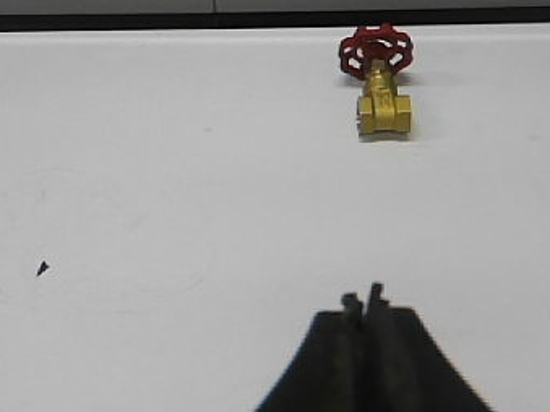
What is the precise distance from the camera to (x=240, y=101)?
1.795ft

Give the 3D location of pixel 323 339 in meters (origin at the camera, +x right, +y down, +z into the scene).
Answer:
(0.007, 0.019, 0.113)

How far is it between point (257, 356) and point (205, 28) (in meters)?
0.303

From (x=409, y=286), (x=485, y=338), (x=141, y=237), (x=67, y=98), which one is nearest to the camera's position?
(x=485, y=338)

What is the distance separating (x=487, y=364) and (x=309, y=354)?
304mm

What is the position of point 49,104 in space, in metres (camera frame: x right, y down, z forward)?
(-0.149, -0.068, 0.550)

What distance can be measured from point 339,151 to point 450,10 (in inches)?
6.97

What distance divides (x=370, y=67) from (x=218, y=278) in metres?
0.190

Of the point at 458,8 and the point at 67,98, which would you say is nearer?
the point at 67,98

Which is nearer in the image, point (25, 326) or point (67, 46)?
point (25, 326)

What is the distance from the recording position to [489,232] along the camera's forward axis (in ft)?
1.485

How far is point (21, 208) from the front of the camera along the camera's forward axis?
482 mm

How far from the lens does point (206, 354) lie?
15.91 inches

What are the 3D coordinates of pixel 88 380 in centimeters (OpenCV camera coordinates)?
(-8.8, 8.3, 39.7)

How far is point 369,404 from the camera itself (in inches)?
4.43

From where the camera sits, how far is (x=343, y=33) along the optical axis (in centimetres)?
60.0

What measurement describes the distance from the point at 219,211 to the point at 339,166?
0.082 m

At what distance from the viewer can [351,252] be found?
1.468 feet

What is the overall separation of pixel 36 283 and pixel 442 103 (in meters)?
0.281

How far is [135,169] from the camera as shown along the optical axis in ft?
1.649

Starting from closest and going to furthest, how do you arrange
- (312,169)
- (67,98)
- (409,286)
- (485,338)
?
(485,338)
(409,286)
(312,169)
(67,98)

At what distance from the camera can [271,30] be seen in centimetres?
60.7

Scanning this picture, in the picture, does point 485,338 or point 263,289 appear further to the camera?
point 263,289
